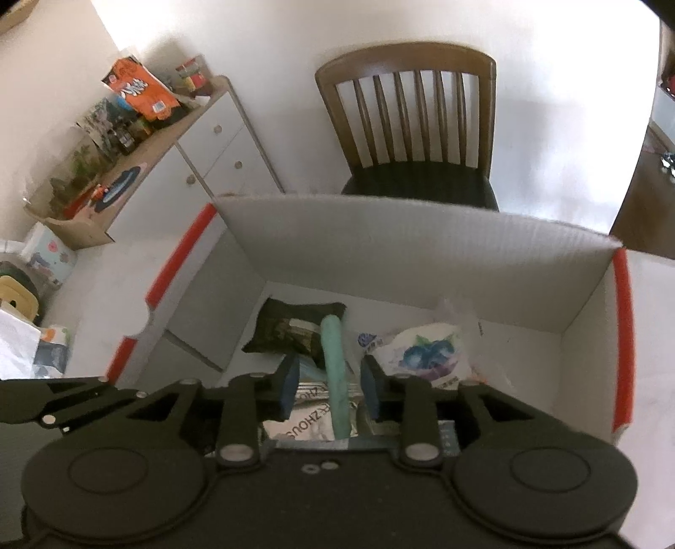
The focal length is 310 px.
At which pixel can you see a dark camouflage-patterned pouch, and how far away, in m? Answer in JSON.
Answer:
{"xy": [291, 327], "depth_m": 0.231}

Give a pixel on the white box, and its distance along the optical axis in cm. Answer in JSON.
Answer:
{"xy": [422, 254], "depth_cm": 18.8}

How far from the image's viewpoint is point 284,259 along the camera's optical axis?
255 mm

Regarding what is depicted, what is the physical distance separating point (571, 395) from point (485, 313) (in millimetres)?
90

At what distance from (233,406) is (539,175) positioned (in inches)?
42.17

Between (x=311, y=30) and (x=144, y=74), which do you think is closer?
(x=144, y=74)

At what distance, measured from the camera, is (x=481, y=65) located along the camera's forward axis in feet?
1.72

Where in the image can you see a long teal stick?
(336, 368)

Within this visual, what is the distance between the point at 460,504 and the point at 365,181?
2.939 feet

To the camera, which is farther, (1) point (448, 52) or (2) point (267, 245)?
(1) point (448, 52)

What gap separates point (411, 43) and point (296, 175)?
61.9 cm

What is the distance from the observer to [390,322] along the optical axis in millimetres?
245

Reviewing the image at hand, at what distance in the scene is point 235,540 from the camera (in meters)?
0.03

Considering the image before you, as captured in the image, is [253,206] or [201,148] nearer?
[253,206]

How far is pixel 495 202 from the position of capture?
0.69m

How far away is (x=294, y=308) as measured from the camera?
24.3 cm

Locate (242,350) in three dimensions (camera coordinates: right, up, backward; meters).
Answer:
(-0.071, -0.050, -0.244)

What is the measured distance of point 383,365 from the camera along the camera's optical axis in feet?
0.59

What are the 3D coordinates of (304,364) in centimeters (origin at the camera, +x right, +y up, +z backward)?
(-2.0, -5.7, -23.2)

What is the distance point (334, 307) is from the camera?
24.7 cm
